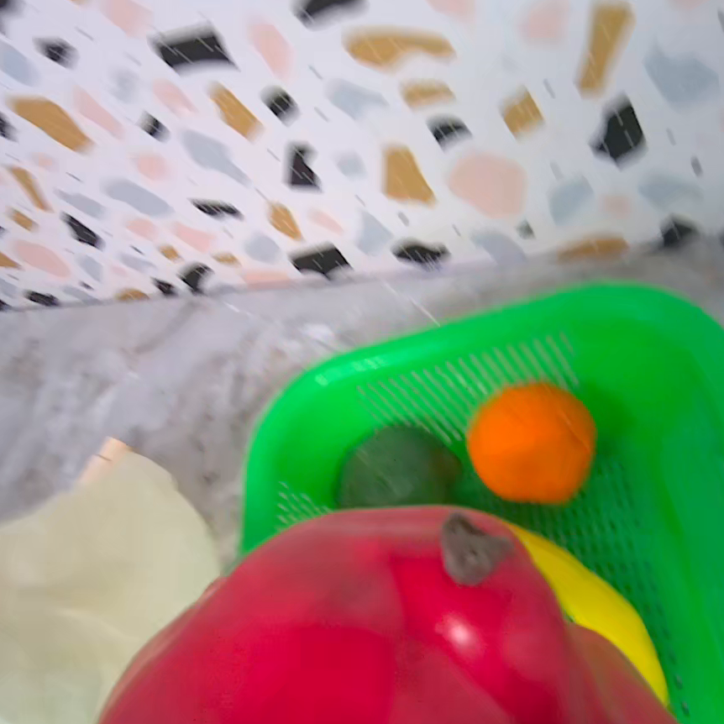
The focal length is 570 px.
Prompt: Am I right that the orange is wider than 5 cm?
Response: Yes.

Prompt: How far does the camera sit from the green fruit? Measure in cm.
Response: Approx. 34.8 cm.

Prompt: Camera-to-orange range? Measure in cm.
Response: Approx. 31.8 cm.

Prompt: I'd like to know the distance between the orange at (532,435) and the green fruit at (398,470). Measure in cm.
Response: Approx. 8.2 cm.

